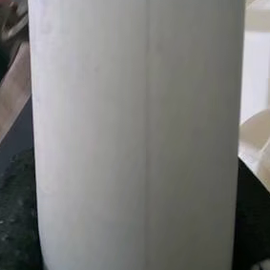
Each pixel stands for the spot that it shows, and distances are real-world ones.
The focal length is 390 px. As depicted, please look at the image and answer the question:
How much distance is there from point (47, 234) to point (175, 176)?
0.02 m

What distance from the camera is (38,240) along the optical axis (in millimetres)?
61

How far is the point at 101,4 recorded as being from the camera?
0.05 m

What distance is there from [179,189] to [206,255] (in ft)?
0.04

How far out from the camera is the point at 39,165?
0.198ft

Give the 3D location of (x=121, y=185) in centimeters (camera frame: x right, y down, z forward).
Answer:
(-0.2, 0.7, 5.6)

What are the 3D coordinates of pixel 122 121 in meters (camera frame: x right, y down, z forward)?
(-0.002, -0.002, 0.055)

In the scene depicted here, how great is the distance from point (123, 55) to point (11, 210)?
3.1 centimetres

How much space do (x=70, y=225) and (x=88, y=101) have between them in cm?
1.8

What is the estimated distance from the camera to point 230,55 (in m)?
0.06

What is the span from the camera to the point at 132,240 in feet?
0.18

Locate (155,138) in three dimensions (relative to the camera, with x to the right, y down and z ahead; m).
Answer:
(0.003, 0.001, 0.056)

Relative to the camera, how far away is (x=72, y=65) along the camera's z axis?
5.5 centimetres

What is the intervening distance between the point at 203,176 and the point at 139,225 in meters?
0.01

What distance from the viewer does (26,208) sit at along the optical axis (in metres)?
0.06

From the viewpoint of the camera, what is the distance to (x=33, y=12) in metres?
0.06

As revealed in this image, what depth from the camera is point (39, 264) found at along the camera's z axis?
2.35 inches
